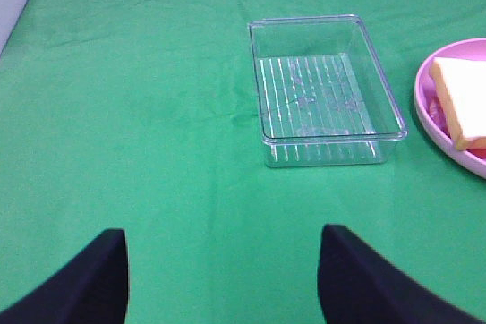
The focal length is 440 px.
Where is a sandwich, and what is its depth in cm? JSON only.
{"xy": [473, 103], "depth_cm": 43.0}
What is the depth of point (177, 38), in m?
0.580
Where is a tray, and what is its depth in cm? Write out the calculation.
Location: (323, 90)
Edges: (258, 98), (386, 84)
Size in the image = sqrt((386 - 258)**2 + (98 - 84)**2) = 129 px
Actual size ~ 13.7 cm
Depth = focal length * actual size / size in the image = 440 * 13.7 / 129 = 46.7 cm
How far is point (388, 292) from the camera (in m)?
0.083
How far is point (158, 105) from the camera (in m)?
0.501
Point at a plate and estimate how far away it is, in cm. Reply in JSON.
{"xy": [428, 98], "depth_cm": 48.4}
